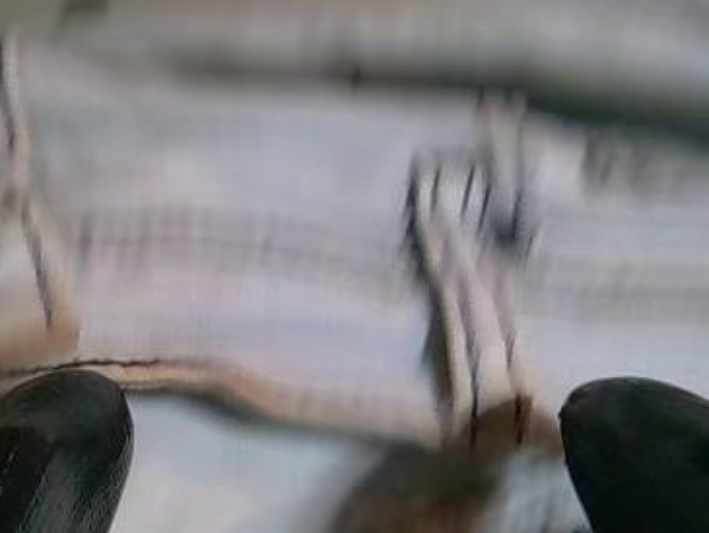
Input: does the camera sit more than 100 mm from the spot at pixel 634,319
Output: Yes
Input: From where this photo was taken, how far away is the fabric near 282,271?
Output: 12.1 cm
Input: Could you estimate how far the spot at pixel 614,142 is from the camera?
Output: 15.6 cm
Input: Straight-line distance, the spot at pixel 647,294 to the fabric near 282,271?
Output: 6.3 cm
